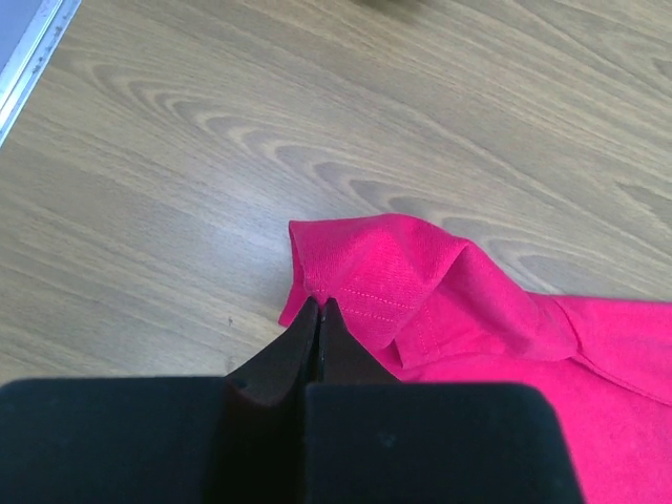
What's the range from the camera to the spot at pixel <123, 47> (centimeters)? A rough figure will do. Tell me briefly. Approximately 24 centimeters.
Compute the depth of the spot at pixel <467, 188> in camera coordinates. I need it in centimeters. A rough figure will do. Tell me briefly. The spot at pixel <467, 188> sits about 26 centimeters away.
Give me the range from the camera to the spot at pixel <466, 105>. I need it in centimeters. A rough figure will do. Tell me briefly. It's 27 centimeters away.
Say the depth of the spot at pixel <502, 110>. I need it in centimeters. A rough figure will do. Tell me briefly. I'd say 27 centimeters.
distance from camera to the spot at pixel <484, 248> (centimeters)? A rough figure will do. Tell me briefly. About 26 centimeters.
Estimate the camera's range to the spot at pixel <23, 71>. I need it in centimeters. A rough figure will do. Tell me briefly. 24 centimeters.
